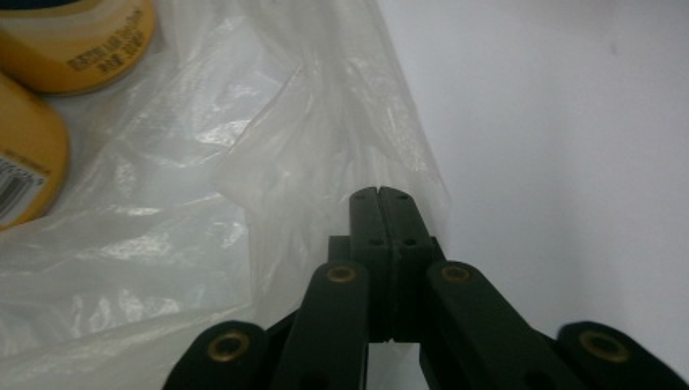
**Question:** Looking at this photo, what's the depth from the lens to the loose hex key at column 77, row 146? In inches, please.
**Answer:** I don't see any loose hex key in this image.

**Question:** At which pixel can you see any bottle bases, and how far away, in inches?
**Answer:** column 73, row 41, 4.6 inches

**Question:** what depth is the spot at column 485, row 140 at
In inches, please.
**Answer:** 5.1 inches

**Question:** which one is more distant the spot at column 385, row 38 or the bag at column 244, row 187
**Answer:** the spot at column 385, row 38

